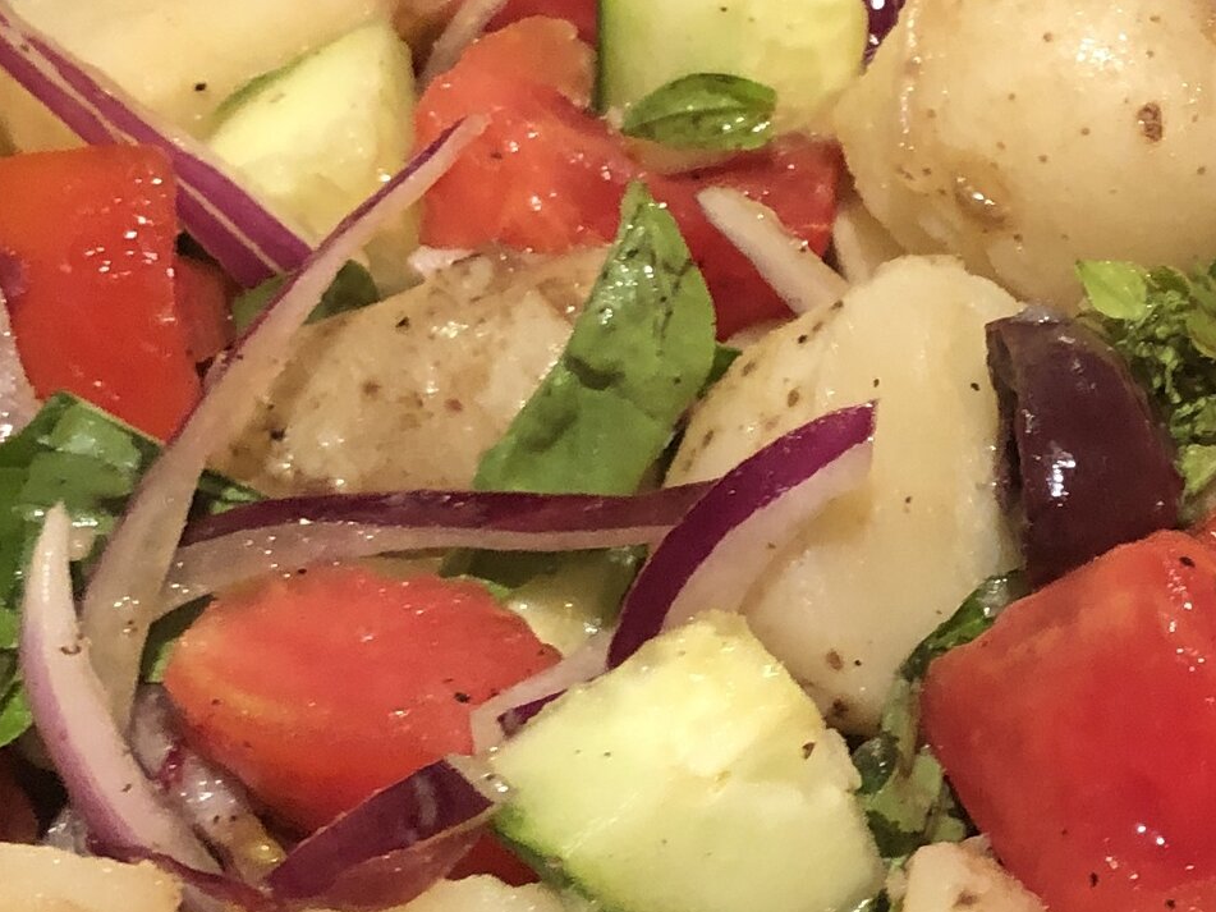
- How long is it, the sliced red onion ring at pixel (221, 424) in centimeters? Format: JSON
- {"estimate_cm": 6.7}
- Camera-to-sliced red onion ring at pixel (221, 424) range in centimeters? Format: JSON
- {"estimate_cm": 39.8}
